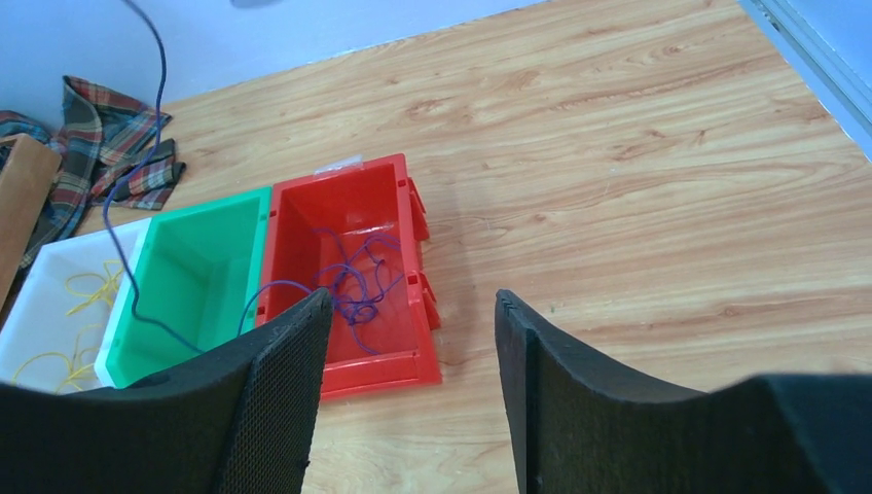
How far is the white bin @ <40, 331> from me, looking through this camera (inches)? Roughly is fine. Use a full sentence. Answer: In camera coordinates, the white bin @ <40, 331> has a depth of 15 inches.
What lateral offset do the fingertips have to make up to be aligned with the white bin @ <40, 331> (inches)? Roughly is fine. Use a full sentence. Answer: The sideways correction needed to align the end effector with the white bin @ <40, 331> is 13 inches left.
